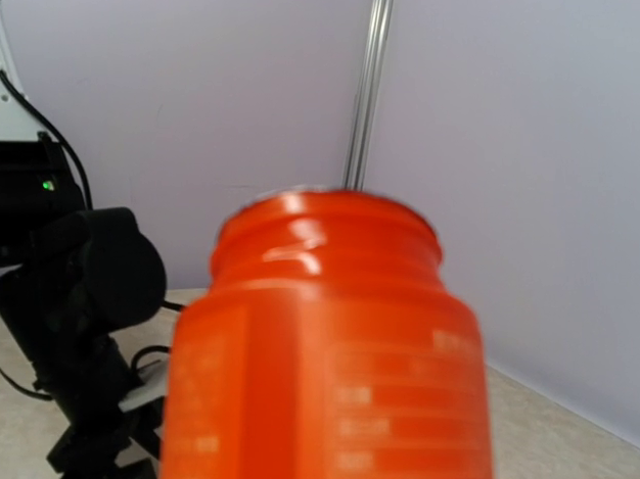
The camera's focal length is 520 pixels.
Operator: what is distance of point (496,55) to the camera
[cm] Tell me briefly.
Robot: The estimated depth of point (496,55) from the camera is 78.7 cm.
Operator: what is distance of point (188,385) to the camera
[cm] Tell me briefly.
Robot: The estimated depth of point (188,385) from the camera is 6.7 cm.
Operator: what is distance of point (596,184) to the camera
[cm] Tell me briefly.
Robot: The estimated depth of point (596,184) from the camera is 65.4 cm.
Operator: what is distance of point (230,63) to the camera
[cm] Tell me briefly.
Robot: The estimated depth of point (230,63) from the camera is 86.8 cm.
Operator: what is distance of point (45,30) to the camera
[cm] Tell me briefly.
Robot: The estimated depth of point (45,30) from the camera is 68.3 cm.
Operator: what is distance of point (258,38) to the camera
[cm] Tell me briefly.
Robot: The estimated depth of point (258,38) from the camera is 88.4 cm.
